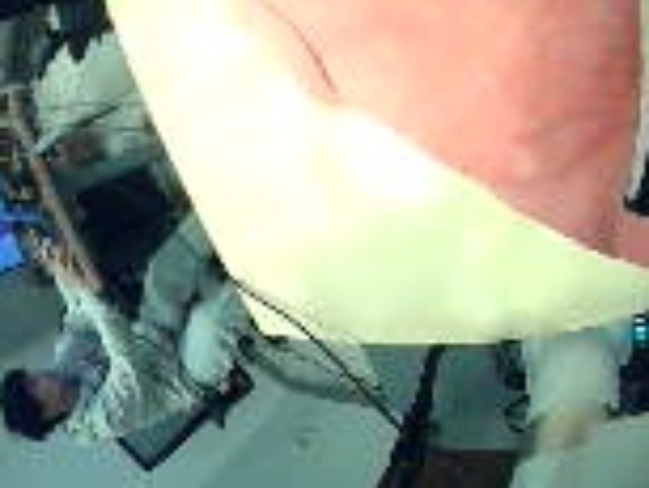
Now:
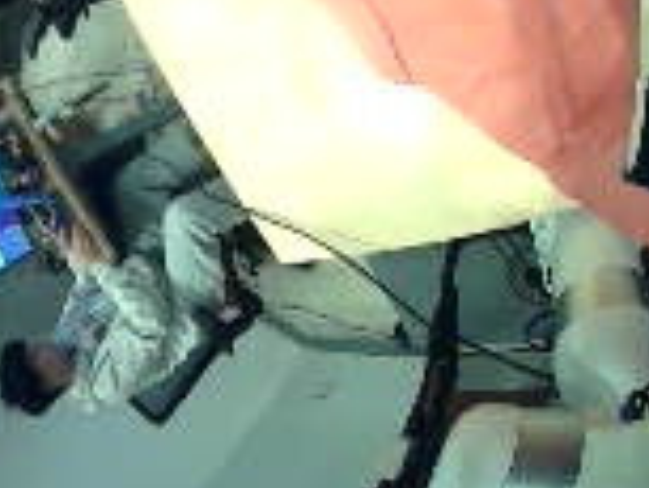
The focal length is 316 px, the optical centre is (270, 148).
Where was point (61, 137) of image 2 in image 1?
[63, 159]
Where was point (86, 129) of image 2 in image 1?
[91, 149]
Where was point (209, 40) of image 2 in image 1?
[203, 108]
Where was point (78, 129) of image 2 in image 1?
[83, 148]
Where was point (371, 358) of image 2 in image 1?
[356, 408]
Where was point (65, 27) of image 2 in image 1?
[77, 49]
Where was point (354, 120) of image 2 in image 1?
[345, 218]
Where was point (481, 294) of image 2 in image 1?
[467, 375]
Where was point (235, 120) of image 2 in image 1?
[224, 193]
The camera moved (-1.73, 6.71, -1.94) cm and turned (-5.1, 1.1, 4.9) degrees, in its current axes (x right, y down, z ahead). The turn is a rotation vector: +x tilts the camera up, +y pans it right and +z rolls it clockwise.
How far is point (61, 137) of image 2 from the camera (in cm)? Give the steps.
In image 1: (63, 159)
Lens distortion: too large to triangulate
Depth by eye ~ 240.4 cm
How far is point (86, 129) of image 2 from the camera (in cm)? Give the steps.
In image 1: (91, 149)
Lens distortion: too large to triangulate
Depth by eye ~ 246.0 cm
